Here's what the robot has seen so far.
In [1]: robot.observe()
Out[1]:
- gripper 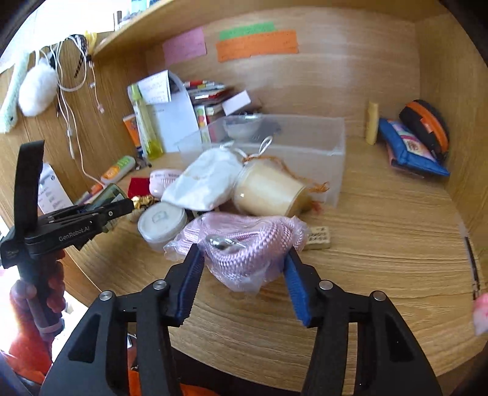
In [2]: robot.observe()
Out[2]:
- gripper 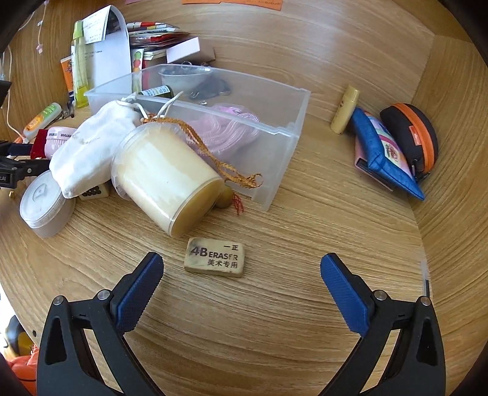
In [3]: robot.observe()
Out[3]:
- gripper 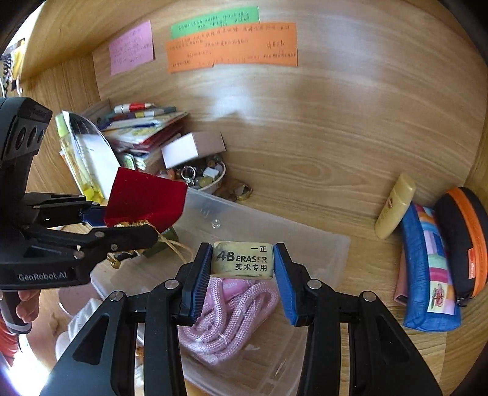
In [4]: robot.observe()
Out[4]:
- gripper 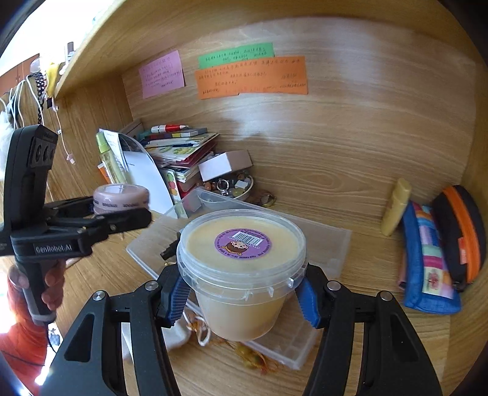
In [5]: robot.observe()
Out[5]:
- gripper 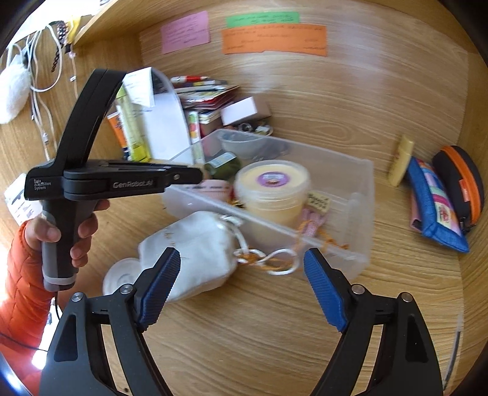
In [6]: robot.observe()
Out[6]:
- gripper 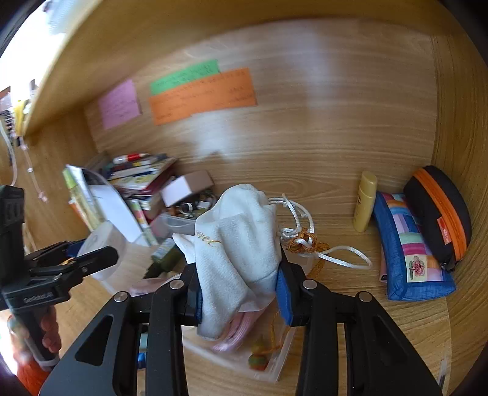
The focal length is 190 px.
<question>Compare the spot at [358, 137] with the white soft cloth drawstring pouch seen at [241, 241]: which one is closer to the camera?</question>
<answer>the white soft cloth drawstring pouch seen at [241, 241]</answer>
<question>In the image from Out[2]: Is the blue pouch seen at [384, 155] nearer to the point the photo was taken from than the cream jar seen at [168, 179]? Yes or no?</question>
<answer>no</answer>
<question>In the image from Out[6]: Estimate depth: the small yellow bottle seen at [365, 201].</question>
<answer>245 mm</answer>
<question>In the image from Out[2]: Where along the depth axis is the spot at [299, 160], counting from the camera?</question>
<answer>233 mm</answer>
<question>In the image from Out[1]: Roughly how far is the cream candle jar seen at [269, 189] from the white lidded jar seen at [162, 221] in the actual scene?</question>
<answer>129 mm</answer>
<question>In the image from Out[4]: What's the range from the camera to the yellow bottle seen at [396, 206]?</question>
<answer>223 mm</answer>
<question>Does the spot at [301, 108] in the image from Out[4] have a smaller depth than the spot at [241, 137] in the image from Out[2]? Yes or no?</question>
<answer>no</answer>
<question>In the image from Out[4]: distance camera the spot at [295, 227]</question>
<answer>107 mm</answer>
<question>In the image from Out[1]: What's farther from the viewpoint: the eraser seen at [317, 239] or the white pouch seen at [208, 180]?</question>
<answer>the white pouch</answer>
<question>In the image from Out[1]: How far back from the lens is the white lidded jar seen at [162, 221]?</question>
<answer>211 mm</answer>
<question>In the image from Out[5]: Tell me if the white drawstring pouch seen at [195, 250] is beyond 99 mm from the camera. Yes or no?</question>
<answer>yes</answer>
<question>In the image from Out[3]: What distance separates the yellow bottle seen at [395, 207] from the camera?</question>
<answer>192 mm</answer>
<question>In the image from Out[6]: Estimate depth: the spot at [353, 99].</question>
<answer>209 mm</answer>
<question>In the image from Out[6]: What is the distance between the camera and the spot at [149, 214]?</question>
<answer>326 mm</answer>
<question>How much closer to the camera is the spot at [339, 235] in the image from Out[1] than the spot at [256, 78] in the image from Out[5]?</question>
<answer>135 mm</answer>
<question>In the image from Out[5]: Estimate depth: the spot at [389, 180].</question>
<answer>290 mm</answer>
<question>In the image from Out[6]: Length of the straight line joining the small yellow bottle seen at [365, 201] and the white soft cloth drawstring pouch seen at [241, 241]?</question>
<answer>240 mm</answer>
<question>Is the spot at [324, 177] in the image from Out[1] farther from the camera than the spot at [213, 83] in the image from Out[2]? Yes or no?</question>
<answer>no</answer>
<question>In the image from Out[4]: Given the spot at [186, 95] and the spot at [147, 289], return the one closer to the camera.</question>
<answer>the spot at [147, 289]</answer>
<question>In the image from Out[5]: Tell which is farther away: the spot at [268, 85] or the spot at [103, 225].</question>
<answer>the spot at [268, 85]</answer>
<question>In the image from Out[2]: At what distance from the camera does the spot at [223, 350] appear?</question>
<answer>90 mm</answer>
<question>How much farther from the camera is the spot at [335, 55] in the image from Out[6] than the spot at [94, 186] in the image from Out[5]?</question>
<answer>86 mm</answer>
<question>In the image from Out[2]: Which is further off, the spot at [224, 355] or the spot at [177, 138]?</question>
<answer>the spot at [177, 138]</answer>
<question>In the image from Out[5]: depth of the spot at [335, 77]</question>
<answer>254 mm</answer>
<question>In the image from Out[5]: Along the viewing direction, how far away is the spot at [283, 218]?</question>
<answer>153 mm</answer>
